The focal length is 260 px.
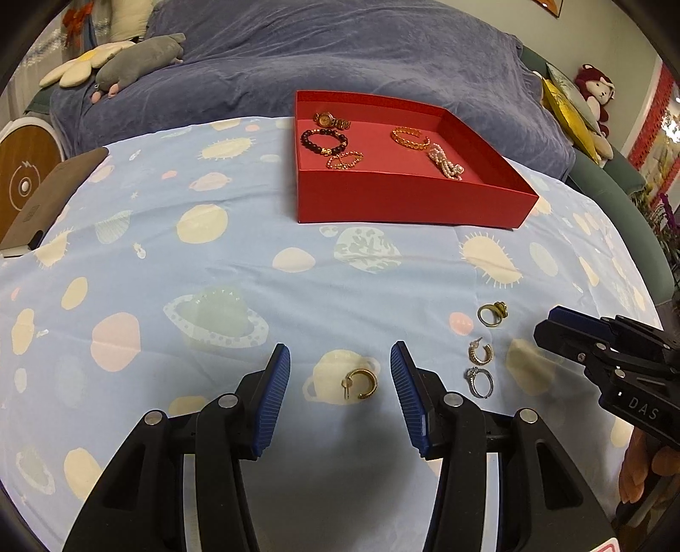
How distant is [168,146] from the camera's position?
0.26 meters

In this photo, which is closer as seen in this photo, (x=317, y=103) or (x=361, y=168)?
(x=361, y=168)

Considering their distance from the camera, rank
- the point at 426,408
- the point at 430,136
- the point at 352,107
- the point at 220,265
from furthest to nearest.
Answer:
the point at 430,136 > the point at 352,107 > the point at 220,265 > the point at 426,408

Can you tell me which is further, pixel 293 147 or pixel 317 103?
pixel 317 103

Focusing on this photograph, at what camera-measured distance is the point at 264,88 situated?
1.889 feet

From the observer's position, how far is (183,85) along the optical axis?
0.52 meters

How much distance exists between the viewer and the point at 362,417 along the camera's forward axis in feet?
0.42

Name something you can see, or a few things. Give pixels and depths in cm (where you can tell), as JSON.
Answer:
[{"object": "tablecloth", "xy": [254, 275], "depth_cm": 16.9}, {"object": "silver ring", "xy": [480, 381]}, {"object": "gold ring", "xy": [492, 315]}, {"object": "red tray", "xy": [408, 198], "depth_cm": 19.5}]

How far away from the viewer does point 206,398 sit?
0.12 m

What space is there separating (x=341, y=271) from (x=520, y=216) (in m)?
0.20

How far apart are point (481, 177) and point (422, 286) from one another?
21.7 cm

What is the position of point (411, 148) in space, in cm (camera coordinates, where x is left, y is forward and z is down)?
(-9.4, 31.2, -18.4)

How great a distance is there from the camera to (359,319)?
0.16 metres

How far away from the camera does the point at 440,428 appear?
69 mm

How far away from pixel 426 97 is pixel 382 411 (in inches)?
34.12

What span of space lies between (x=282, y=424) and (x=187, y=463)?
0.199 feet

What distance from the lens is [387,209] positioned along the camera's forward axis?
202 mm

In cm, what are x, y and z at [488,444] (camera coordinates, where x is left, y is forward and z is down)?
(-4.6, 6.2, 5.0)
